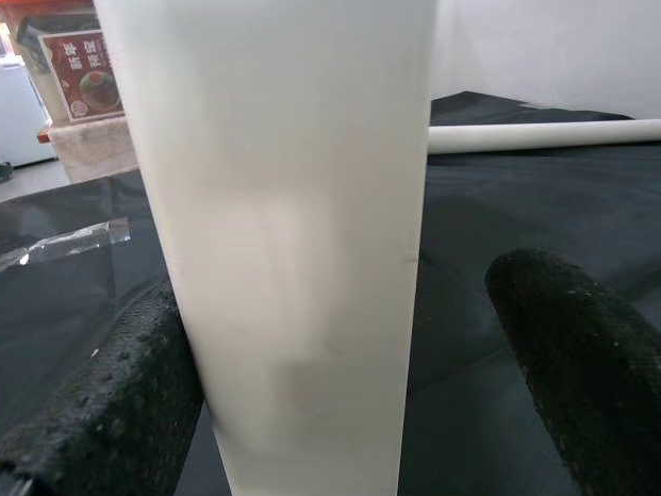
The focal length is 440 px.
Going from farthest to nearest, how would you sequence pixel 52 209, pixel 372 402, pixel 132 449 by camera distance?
pixel 52 209 → pixel 372 402 → pixel 132 449

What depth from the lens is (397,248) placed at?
0.068 meters

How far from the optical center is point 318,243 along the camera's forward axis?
6.6 centimetres

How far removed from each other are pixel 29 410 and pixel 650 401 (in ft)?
1.067

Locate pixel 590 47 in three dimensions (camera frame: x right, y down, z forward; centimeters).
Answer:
(35.4, -27.4, 58.6)

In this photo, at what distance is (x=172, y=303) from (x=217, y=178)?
0.086 ft

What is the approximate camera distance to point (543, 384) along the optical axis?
7.9 cm

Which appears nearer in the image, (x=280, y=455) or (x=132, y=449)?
(x=132, y=449)

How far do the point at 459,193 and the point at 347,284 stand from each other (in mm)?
417

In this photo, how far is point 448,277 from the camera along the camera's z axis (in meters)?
0.332

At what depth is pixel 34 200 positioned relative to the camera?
58.5 cm

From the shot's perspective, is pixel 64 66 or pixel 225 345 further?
pixel 64 66

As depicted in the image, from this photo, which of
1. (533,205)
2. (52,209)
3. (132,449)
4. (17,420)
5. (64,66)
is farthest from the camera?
(64,66)

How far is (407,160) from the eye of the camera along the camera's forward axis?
6.3 centimetres

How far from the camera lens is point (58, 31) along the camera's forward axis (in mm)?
947

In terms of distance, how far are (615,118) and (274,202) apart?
26.33 inches

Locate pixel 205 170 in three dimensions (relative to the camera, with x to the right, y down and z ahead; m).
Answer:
(-0.018, -0.011, 0.061)

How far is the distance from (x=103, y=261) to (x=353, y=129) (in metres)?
0.425

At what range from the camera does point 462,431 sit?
21.8cm

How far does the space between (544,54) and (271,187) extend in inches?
28.88

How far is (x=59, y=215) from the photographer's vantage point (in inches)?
20.84

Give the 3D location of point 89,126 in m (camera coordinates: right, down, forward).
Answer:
(-0.565, -0.287, 1.014)
